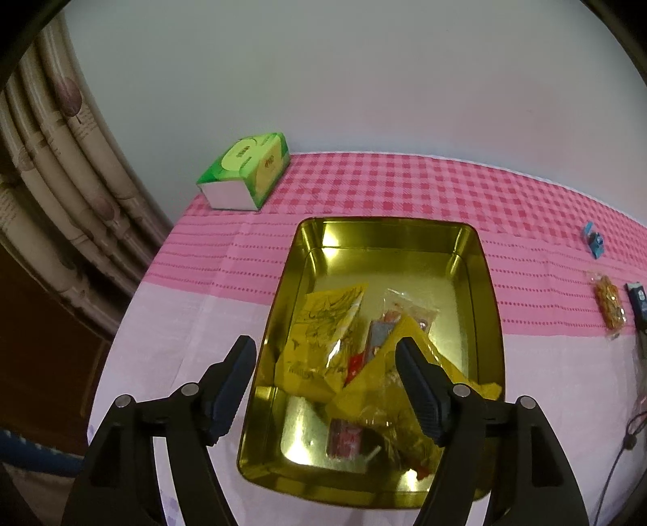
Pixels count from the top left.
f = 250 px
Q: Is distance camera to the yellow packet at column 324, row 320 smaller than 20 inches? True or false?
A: true
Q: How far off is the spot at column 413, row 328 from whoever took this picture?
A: 5.3 inches from the camera.
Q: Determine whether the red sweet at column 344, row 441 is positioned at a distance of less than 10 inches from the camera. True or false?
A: true
